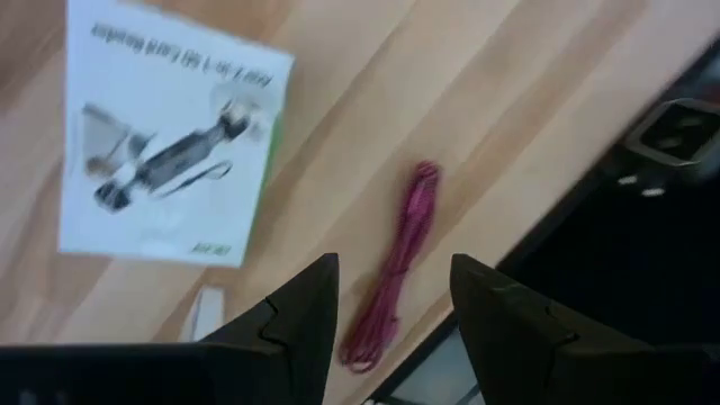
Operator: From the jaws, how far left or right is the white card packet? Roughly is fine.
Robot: 96 millimeters left
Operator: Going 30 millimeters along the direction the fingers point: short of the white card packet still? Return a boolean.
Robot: true
